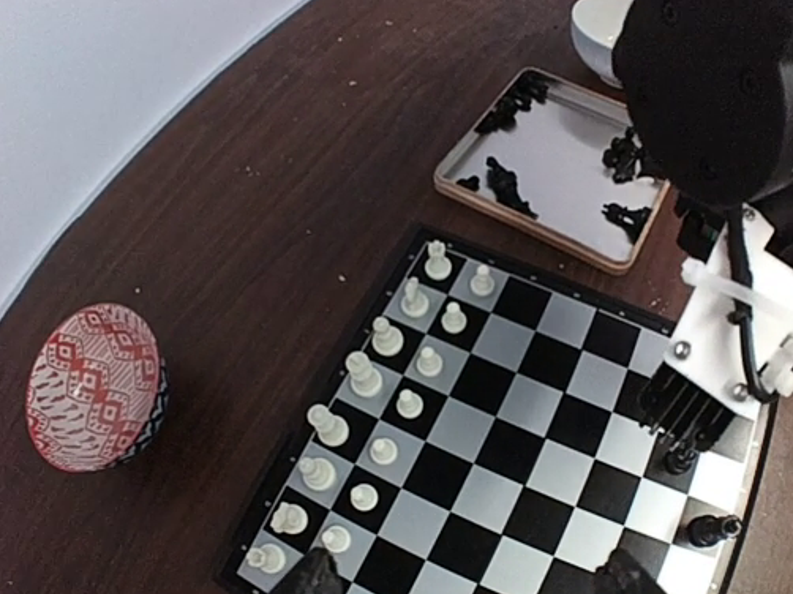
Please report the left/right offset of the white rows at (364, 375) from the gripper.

5.9 cm left.

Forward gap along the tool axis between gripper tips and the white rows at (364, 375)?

19.0 cm.

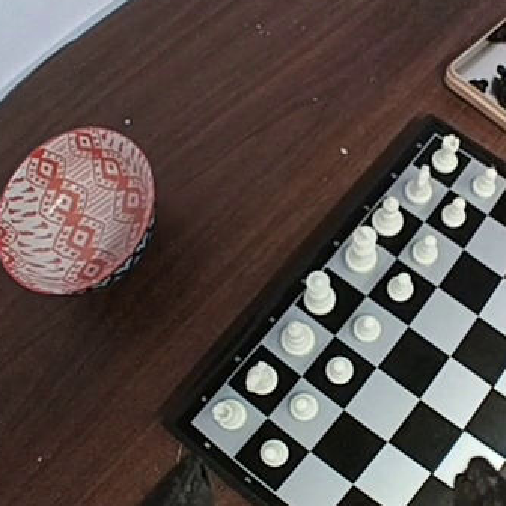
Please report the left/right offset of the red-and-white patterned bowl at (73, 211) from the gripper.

19.1 cm left.

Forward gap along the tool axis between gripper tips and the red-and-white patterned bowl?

24.8 cm.

